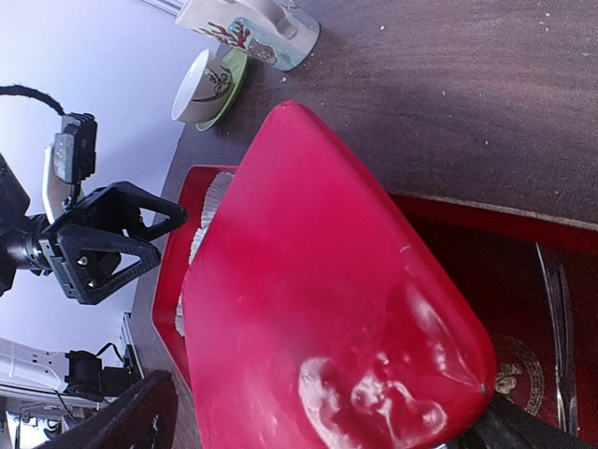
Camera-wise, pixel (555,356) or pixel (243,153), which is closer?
pixel (555,356)
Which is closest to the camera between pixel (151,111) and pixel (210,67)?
pixel (210,67)
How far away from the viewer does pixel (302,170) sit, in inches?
5.4
